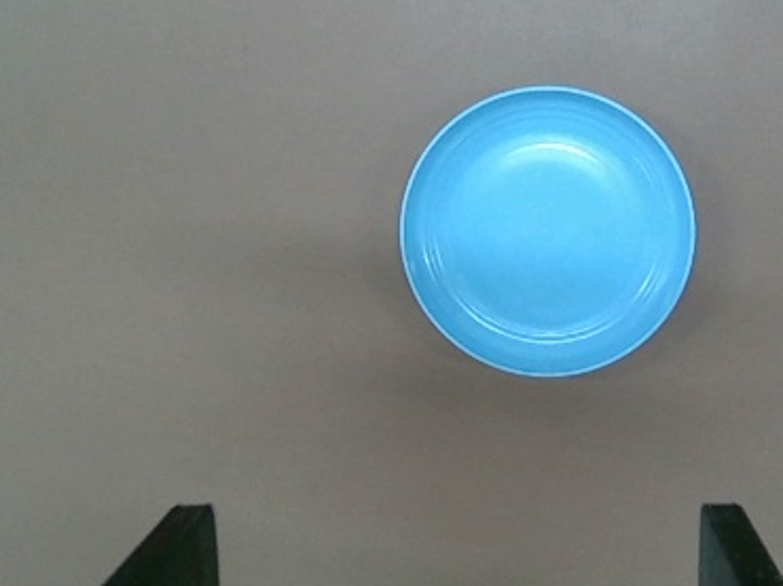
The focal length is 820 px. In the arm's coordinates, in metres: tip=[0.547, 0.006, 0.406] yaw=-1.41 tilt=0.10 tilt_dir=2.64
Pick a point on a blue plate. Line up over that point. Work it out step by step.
Blue plate: at (544, 204)
Spot straight below the gripper: (534, 202)
Gap right in the image ≈ 0.007 m
Gap up in the image ≈ -0.001 m
Image right, in the arm's axes = (cos(yaw), sin(yaw)) = (cos(-1.41), sin(-1.41)) = (0.160, -0.987)
Image up, in the arm's axes = (-sin(yaw), cos(yaw)) = (0.987, 0.160)
Move = gap right × image right + gap up × image up = 0.007 × (0.160, -0.987) + (-0.001) × (0.987, 0.160) = (0.000, -0.007) m
Goal = tip + move = (0.547, 0.006) + (0.000, -0.007) = (0.547, -0.001) m
Length of the move = √(0.000² + (-0.007)²) = 0.007 m
Lined up before moving (within 0.02 m)? 0.007 < 0.02, so yes
